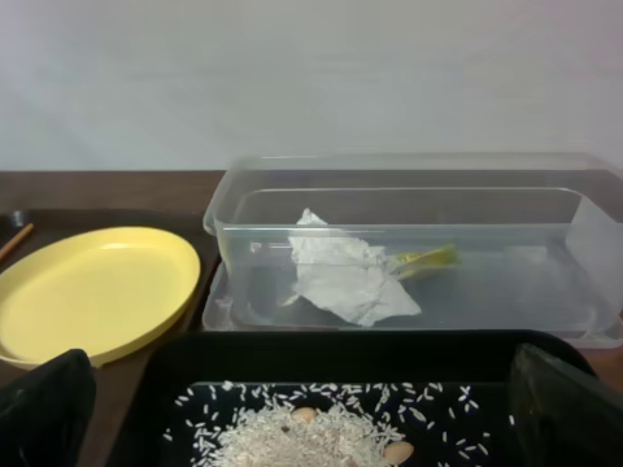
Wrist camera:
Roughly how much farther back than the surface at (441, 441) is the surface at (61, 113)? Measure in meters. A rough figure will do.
0.33
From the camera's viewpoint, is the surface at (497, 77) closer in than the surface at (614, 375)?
No.
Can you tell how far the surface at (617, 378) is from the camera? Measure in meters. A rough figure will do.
0.29
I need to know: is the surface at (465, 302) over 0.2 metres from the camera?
Yes.
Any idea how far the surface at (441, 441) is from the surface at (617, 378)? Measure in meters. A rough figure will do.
0.14
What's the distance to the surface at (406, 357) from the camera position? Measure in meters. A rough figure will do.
0.28
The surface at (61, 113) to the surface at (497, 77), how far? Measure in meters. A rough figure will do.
0.59
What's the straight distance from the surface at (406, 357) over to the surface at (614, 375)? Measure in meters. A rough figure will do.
0.14
